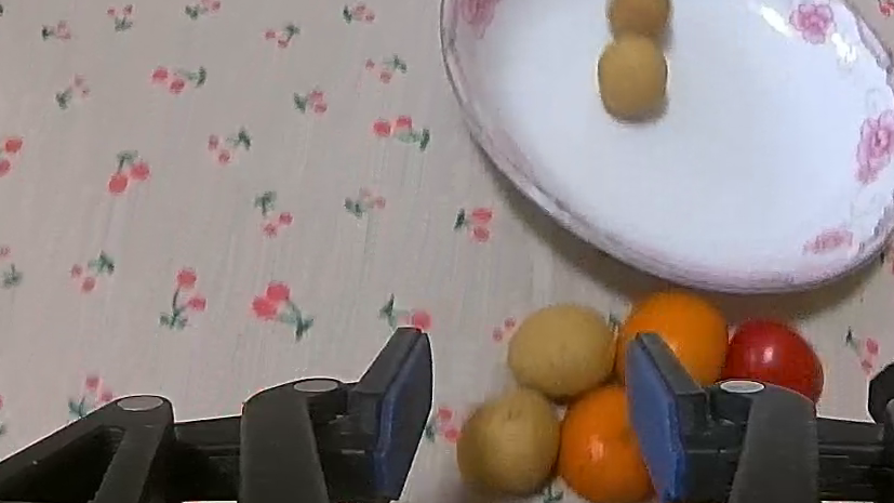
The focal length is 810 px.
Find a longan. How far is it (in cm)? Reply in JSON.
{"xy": [510, 440], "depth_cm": 20.6}
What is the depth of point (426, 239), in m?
0.260
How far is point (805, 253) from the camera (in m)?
0.265
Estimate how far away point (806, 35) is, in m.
0.341
